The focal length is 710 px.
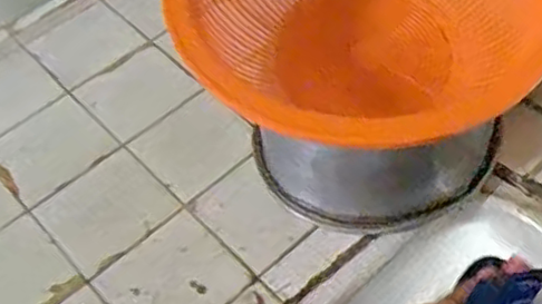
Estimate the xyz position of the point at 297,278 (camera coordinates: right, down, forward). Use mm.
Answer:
(25, 113, 638)

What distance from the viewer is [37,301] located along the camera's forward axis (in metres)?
0.665

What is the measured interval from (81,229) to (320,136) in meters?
0.351

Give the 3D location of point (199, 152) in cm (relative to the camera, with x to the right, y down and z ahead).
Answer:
(-7.1, -0.1, 73.4)

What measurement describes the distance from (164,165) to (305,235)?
0.171 m

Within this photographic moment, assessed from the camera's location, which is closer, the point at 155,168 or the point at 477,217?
the point at 477,217

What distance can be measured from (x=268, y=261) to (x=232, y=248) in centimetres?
3.6

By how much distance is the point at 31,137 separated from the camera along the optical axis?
0.787 meters

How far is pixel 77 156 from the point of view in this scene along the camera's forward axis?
0.761 meters

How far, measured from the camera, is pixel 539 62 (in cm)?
44.9

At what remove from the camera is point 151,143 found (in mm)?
765

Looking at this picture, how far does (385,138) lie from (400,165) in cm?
19.6

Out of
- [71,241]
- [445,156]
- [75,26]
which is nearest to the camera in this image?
[445,156]

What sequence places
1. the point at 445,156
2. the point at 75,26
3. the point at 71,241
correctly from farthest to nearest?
the point at 75,26 > the point at 71,241 > the point at 445,156

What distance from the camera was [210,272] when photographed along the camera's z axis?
0.657 meters

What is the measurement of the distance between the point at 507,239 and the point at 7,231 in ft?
1.556

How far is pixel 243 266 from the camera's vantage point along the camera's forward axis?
65.6 cm

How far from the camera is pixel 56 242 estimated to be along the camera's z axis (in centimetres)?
69.7

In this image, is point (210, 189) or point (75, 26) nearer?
point (210, 189)

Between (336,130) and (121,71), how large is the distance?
45.3cm

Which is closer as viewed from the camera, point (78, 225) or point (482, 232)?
point (482, 232)

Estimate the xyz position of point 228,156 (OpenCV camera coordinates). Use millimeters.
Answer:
(-41, 4, 721)

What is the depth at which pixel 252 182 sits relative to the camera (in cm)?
70.7
